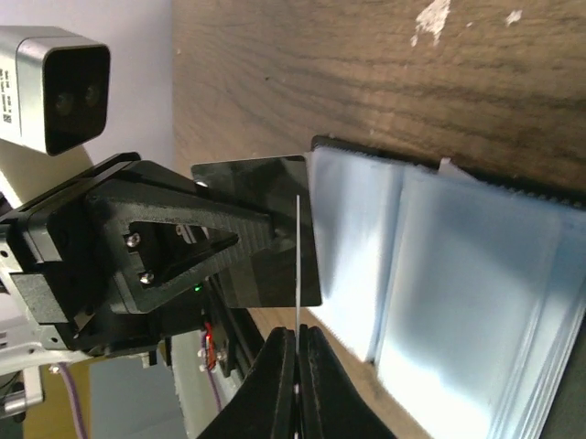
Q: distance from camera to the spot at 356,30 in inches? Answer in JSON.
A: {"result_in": 6.6}
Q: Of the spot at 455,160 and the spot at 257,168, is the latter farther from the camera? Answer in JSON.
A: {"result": true}
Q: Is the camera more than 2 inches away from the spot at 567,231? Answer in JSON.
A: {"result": true}
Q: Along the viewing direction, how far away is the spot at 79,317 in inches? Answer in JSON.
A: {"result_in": 6.3}
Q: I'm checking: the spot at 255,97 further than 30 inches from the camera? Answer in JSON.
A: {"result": false}
